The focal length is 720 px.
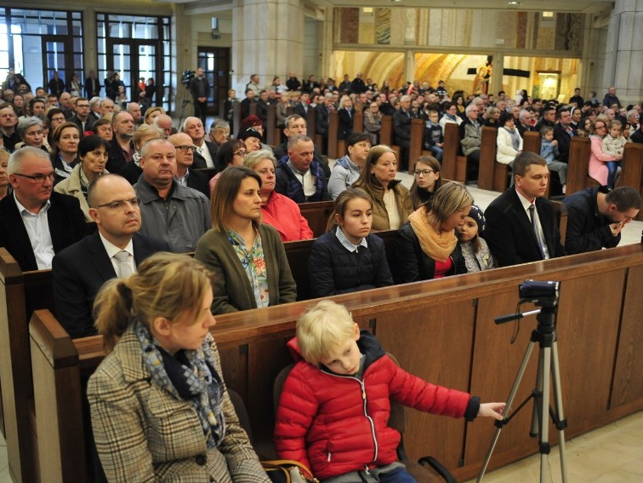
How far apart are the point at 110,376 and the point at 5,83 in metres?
17.1

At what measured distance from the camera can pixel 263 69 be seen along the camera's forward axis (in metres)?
17.8

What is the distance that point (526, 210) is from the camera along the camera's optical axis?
153 inches

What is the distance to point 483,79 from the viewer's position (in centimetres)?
2308

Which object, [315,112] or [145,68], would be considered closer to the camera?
[315,112]

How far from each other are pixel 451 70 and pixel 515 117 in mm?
14991

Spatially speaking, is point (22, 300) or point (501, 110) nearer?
point (22, 300)

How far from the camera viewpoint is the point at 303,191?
17.4ft

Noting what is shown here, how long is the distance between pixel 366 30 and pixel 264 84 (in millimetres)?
6078

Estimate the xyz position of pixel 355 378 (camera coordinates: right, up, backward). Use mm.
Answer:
(106, -421, -2213)

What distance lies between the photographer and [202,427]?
1.85 m

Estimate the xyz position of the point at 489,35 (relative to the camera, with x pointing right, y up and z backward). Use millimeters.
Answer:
(5181, 6348, -22142)

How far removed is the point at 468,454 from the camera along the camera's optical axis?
9.98 feet

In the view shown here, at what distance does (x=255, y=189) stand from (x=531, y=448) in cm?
171

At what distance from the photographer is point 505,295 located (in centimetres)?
297

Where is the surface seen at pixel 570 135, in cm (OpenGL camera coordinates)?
(352, 150, -1013)

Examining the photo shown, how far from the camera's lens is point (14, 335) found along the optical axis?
278 cm

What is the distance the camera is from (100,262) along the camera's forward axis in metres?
2.76

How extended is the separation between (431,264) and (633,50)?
14.9 meters

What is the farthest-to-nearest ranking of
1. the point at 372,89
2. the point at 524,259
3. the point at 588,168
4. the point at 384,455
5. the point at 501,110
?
the point at 372,89 > the point at 501,110 > the point at 588,168 > the point at 524,259 > the point at 384,455

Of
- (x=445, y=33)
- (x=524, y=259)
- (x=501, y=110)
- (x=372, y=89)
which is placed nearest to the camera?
(x=524, y=259)

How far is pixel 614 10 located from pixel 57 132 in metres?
15.4

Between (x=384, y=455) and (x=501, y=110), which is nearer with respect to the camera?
(x=384, y=455)
